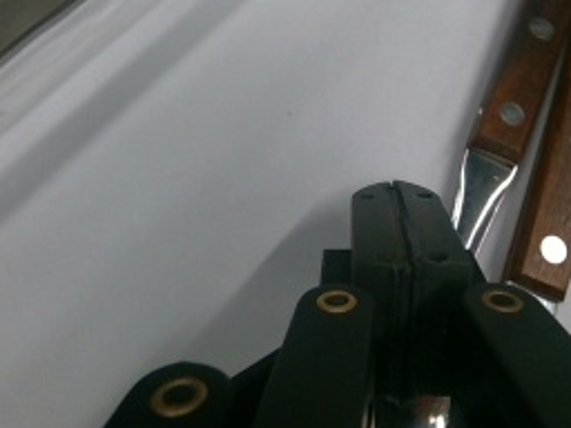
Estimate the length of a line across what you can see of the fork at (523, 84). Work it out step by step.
Physical size ~ 1.4 cm
Edge pixels: (496, 76), (547, 92)
Apparent size = sqrt((547 - 496)**2 + (92 - 76)**2) = 53 px
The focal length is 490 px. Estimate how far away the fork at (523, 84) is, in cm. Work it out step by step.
Depth = focal length * physical size / apparent size = 490 * 1.4 / 53 = 12.9 cm
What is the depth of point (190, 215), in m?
0.11
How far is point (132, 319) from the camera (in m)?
0.11
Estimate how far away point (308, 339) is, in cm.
6.3
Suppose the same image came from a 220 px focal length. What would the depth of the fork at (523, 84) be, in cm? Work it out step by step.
Depth = focal length * physical size / apparent size = 220 * 1.4 / 53 = 5.8 cm
